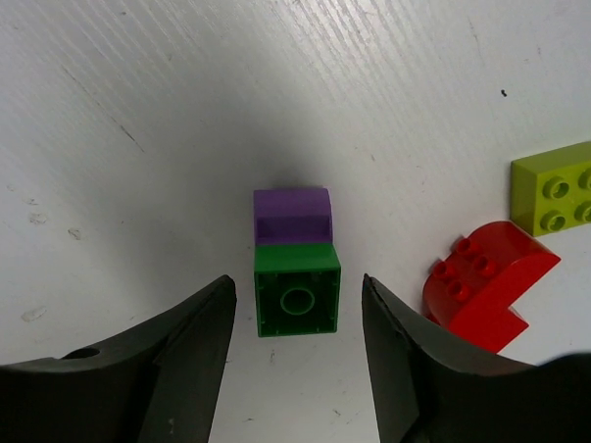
Q1. If a crop mistakenly cut the small green plastic brick located at (569, 186) out of the photo, which half was removed, left or right?
(A) left
(B) right
A1. B

Q2. From the camera's view, does putting your hand on the right side of the purple brick located at (290, 216) and pushing move the purple brick located at (290, 216) toward the small green plastic brick located at (569, 186)?
(A) yes
(B) no
A2. B

